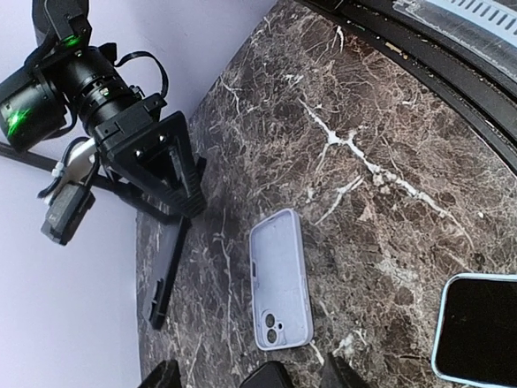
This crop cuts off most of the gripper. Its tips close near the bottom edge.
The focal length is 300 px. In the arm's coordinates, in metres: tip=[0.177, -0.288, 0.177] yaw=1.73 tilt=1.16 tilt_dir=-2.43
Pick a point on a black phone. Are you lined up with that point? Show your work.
Black phone: at (484, 344)
Where the gripper would land if it went straight down: (424, 347)
Offset right in the image ≈ 0.050 m
Offset up in the image ≈ -0.006 m
Image right, in the arm's axes = (cos(yaw), sin(yaw)) = (cos(1.73), sin(1.73)) = (-0.159, 0.987)
Image up, in the arm's axes = (-sin(yaw), cos(yaw)) = (-0.987, -0.159)
Move = offset right × image right + offset up × image up = 0.050 × (-0.159, 0.987) + (-0.006) × (-0.987, -0.159) = (-0.002, 0.050) m
Target = tip + move = (0.177, -0.288) + (-0.002, 0.050) = (0.175, -0.238) m
Length of the move = √((-0.002)² + 0.050²) = 0.050 m
Lined up (within 0.02 m)? 0.050 ≥ 0.02, so no
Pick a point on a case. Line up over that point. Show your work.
Case: at (280, 291)
Where the gripper would land if it went straight down: (424, 347)
Offset right in the image ≈ -0.145 m
Offset up in the image ≈ 0.078 m
Image right, in the arm's axes = (cos(yaw), sin(yaw)) = (cos(1.73), sin(1.73)) = (-0.159, 0.987)
Image up, in the arm's axes = (-sin(yaw), cos(yaw)) = (-0.987, -0.159)
Move = offset right × image right + offset up × image up = -0.145 × (-0.159, 0.987) + 0.078 × (-0.987, -0.159) = (-0.054, -0.156) m
Target = tip + move = (0.177, -0.288) + (-0.054, -0.156) = (0.123, -0.444) m
Length of the move = √((-0.054)² + (-0.156)²) = 0.165 m
Already lined up (within 0.02 m)? 0.165 ≥ 0.02, so no
